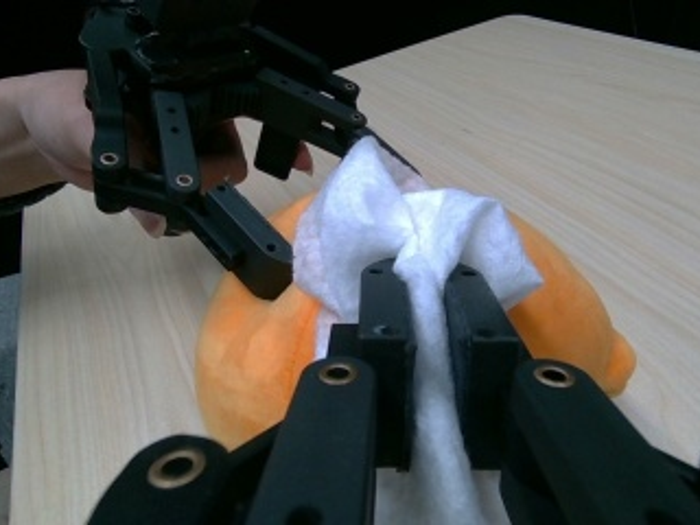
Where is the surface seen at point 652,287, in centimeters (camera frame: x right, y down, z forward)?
(15.2, 1.3, 23.1)

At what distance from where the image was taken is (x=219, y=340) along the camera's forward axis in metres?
0.13

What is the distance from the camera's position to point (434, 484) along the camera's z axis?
0.240 ft

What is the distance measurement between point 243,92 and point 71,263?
8.43 inches

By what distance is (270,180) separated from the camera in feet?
1.25

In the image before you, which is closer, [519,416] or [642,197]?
[519,416]

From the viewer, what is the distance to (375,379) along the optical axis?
6.6 cm

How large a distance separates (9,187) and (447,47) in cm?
46.8

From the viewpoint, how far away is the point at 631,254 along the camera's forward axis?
251 mm

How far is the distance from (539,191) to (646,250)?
79mm

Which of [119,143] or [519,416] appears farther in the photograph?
[119,143]

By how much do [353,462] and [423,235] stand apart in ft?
0.17

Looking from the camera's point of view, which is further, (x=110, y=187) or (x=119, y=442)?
(x=119, y=442)

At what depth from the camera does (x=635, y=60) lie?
0.44 meters

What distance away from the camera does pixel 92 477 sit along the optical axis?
206mm

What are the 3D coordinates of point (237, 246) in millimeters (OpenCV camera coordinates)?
(-35, -5, 151)

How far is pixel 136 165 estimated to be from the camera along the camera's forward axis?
6.72 inches
